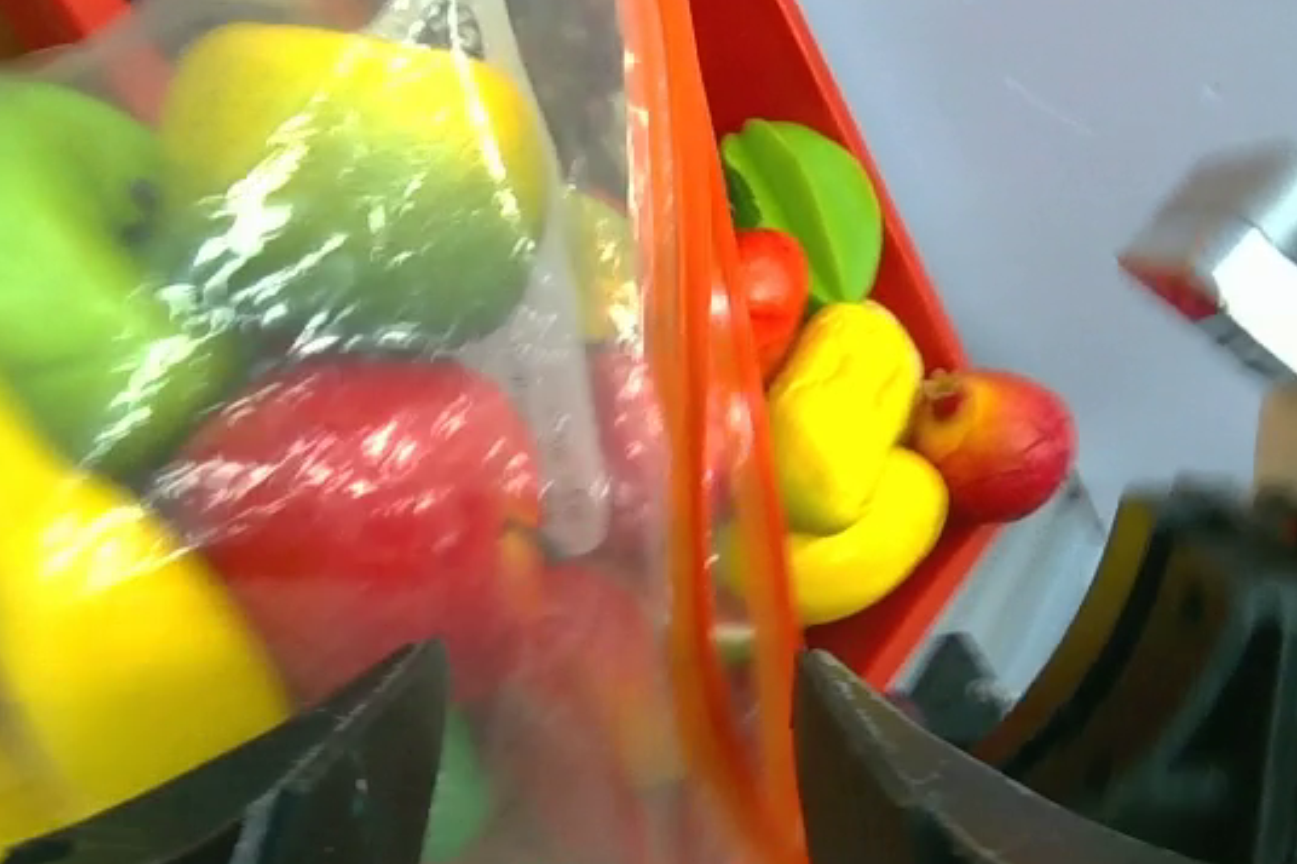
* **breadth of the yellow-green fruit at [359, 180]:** 2.6 in.
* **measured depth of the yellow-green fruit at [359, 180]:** 6.5 in.
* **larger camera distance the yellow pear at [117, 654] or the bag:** The bag.
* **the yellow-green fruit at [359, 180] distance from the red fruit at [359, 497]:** 2.2 in.
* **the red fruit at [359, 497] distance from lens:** 6.3 in.
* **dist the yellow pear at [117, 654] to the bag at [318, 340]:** 2.4 in.
